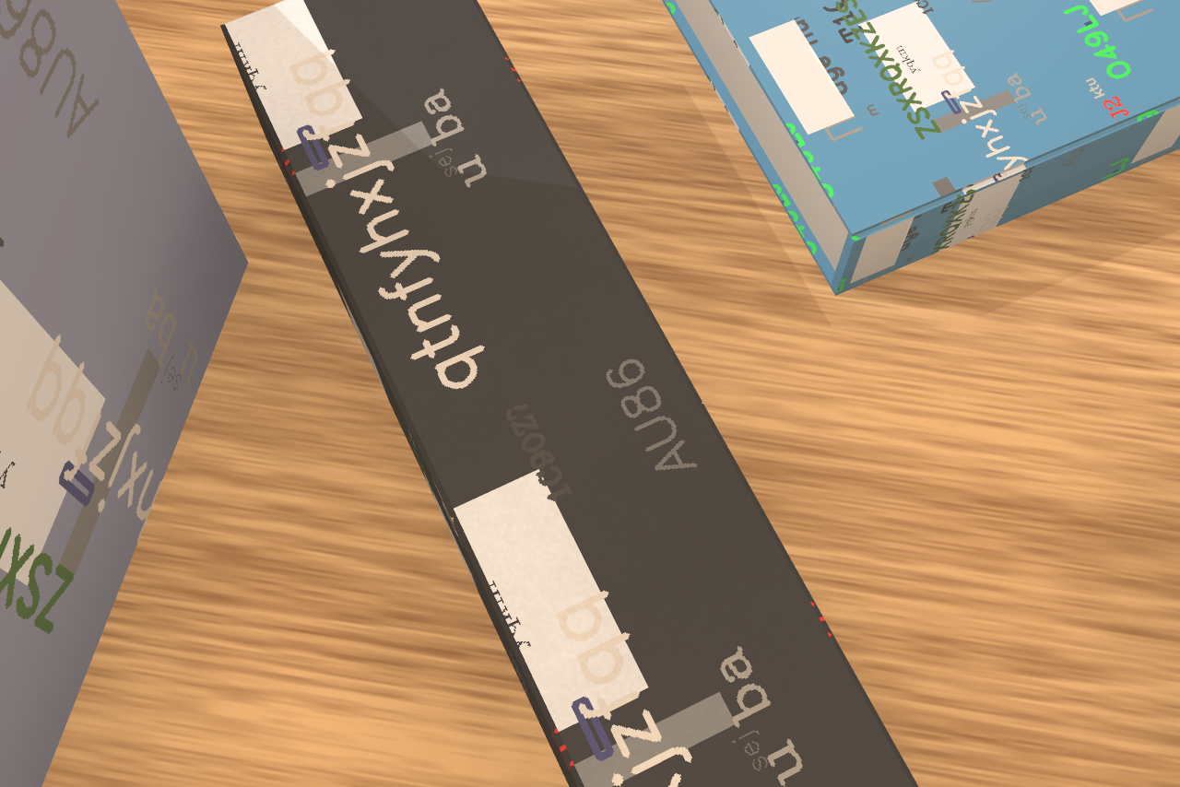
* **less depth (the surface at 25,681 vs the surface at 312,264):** the surface at 25,681
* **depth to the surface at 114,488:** 22.0 centimeters
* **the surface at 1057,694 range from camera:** 22.4 centimeters
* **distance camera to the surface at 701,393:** 24.5 centimeters
